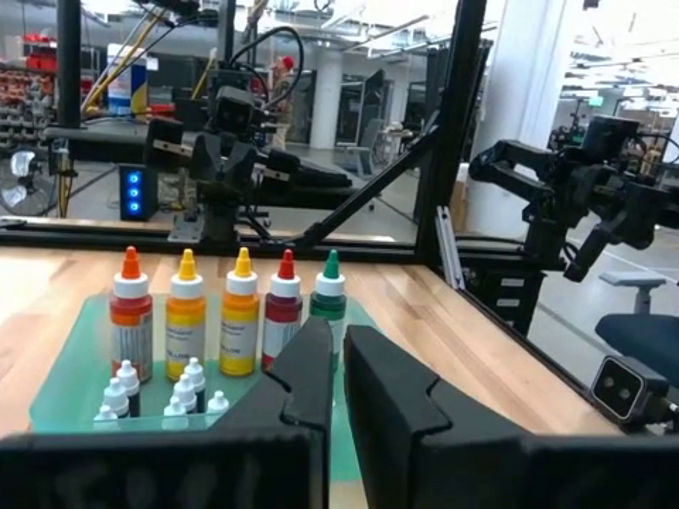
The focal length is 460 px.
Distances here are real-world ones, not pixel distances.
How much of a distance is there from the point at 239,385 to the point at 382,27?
2429 mm

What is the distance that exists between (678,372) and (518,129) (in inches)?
57.44

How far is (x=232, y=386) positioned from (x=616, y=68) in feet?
9.105

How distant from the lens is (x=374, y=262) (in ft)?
2.148

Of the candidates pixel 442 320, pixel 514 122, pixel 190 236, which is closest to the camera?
pixel 442 320

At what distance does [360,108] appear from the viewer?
2.605 m

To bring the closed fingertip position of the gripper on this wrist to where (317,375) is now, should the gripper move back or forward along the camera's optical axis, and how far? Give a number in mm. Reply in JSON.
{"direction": "back", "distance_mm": 36}

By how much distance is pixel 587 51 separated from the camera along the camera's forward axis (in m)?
2.385

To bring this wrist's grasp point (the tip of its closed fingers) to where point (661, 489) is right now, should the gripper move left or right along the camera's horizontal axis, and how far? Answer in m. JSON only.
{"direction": "right", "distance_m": 0.026}

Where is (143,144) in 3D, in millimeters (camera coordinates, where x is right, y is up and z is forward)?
(-307, 172, 694)

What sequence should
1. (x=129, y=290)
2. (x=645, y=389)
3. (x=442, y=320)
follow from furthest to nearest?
(x=442, y=320), (x=645, y=389), (x=129, y=290)

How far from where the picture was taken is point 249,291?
1.176ft

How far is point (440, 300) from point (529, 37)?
2.091 metres

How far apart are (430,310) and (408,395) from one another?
0.468 meters

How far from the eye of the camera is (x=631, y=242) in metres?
0.597

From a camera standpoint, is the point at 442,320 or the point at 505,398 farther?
the point at 442,320

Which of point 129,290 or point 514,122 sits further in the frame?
point 514,122

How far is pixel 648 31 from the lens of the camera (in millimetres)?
2351

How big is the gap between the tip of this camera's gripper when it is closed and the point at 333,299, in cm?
30.6

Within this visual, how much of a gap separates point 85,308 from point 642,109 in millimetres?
2915

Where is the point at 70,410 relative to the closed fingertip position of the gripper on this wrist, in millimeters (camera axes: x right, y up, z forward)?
(-184, -87, 185)

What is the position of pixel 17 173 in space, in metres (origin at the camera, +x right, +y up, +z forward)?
(-1.033, 0.262, 1.379)

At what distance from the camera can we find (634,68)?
2.450m

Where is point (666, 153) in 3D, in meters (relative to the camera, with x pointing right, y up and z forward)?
(1.679, 0.520, 2.489)

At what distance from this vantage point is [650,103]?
2.516 m

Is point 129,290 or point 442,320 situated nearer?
point 129,290

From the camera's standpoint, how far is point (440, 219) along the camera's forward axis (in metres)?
0.657
